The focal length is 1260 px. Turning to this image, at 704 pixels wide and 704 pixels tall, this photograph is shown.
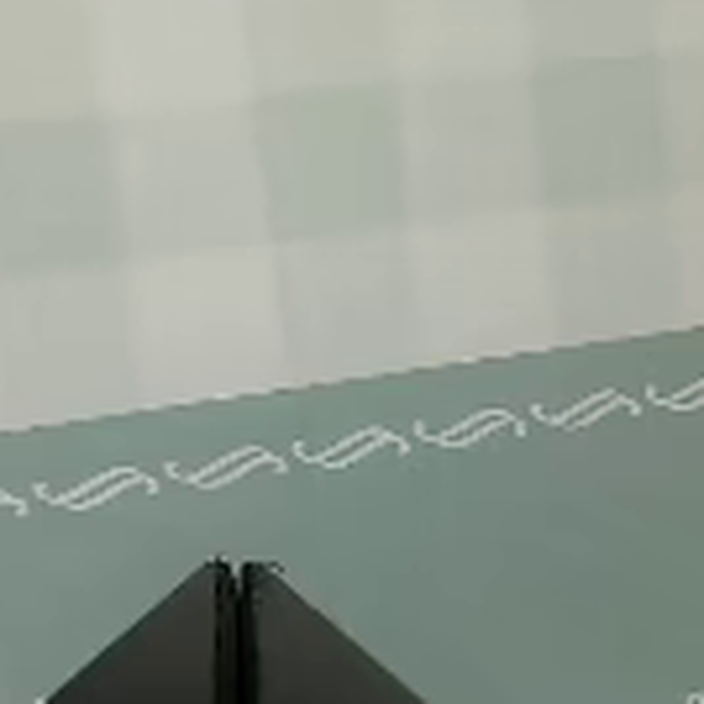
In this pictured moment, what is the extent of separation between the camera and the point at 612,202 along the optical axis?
0.367 metres

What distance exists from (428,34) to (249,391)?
10.9cm

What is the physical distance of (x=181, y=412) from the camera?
0.334 metres

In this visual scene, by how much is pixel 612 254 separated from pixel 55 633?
0.614 feet

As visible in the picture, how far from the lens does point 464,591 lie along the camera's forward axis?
1.170 ft

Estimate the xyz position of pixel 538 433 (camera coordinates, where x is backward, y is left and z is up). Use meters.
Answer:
(-0.362, -0.053, -0.023)

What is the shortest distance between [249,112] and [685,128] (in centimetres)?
12.7

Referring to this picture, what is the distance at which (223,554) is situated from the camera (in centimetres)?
33.8

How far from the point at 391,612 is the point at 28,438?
0.111 metres

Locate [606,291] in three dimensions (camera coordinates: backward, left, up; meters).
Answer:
(-0.367, -0.072, 0.017)

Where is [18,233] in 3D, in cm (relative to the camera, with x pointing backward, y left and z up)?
(-32.2, 8.6, 3.1)

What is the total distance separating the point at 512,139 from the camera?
0.358 m

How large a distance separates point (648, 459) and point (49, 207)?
18.4 cm

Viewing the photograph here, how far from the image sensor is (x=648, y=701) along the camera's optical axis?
372mm

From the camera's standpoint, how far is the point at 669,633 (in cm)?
37.4

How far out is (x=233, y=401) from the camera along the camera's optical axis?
0.338 meters

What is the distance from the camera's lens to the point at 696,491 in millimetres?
375

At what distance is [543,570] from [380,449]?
6.0 centimetres
